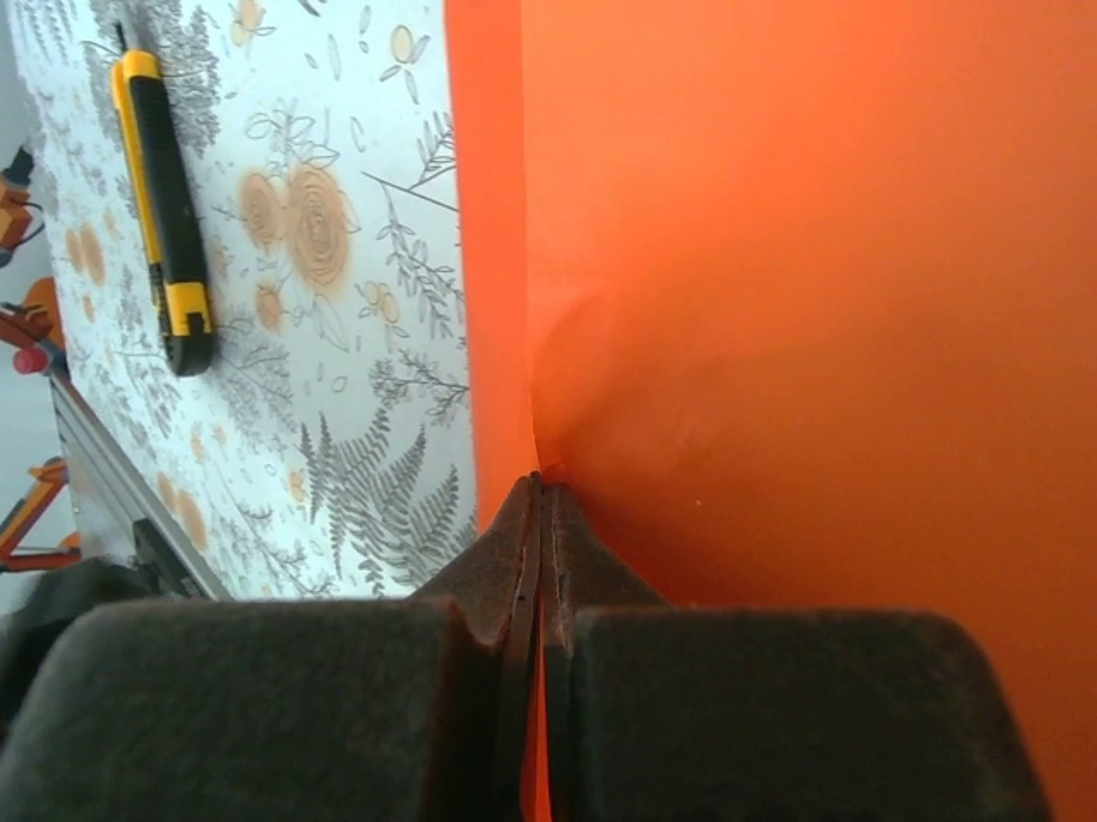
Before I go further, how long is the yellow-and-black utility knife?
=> Roughly 0.15 m.
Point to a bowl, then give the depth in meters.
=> I can't find the bowl in this picture.
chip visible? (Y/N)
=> N.
